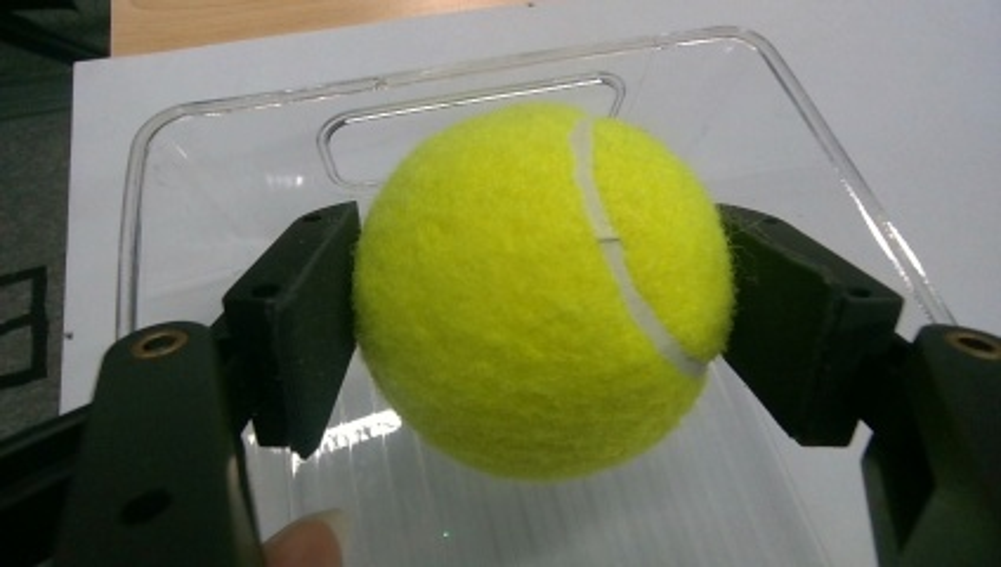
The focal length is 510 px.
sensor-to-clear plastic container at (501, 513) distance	150 millimetres
